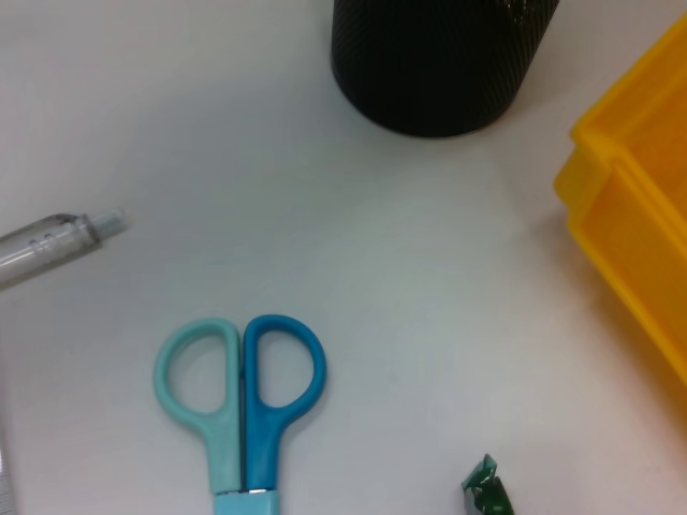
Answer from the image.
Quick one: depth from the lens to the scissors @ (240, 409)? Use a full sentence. The distance between the lens and the scissors @ (240, 409) is 20.4 centimetres.
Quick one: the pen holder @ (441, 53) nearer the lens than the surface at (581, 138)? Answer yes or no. No.
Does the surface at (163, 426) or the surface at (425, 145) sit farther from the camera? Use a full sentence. Given the surface at (163, 426) and the surface at (425, 145), the farther one from the lens is the surface at (425, 145).
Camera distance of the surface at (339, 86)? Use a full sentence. The depth of the surface at (339, 86) is 26.2 centimetres.
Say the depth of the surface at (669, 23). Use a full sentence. From where the picture was taken, the surface at (669, 23) is about 29.4 centimetres away.
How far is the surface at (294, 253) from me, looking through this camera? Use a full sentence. The image puts the surface at (294, 253) at a depth of 23.0 centimetres.
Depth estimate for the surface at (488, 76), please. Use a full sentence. In camera coordinates, the surface at (488, 76) has a depth of 23.3 centimetres.
